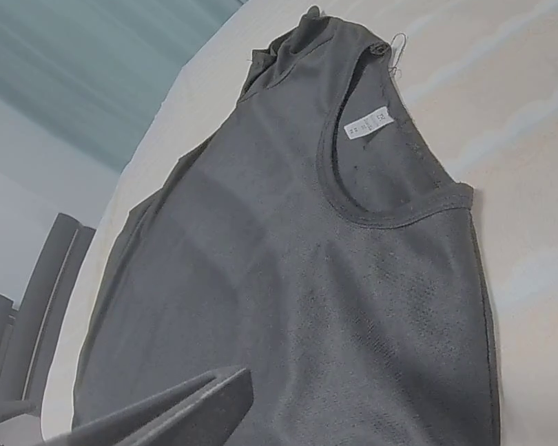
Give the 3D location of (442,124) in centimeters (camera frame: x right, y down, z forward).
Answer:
(9.2, -5.7, 18.6)

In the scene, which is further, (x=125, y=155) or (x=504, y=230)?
(x=125, y=155)

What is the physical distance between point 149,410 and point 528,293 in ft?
0.414

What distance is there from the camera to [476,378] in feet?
0.367

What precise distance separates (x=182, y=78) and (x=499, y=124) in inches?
52.22

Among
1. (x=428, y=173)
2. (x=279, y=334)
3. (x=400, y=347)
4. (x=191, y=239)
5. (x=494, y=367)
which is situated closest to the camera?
(x=494, y=367)

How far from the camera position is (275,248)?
0.251 meters

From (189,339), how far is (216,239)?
0.299 feet

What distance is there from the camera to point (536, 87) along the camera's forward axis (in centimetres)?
14.1

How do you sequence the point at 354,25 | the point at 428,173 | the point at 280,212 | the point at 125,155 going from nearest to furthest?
the point at 428,173, the point at 280,212, the point at 354,25, the point at 125,155

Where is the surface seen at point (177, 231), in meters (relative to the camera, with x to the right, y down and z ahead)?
(-0.120, 0.011, 0.438)

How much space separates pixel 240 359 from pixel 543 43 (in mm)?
268

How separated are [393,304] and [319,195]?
10.4 cm

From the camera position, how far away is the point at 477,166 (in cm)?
15.5

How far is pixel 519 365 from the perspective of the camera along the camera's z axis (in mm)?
104

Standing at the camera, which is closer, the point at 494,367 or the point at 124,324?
the point at 494,367

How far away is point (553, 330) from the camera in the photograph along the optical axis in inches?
3.86

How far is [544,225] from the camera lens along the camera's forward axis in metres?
0.115

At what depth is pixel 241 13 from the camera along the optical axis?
1.142m

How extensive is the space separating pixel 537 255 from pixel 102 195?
2818 millimetres

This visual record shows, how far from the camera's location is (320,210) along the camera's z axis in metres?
0.228

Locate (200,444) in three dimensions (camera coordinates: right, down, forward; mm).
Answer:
(-21, 51, 81)
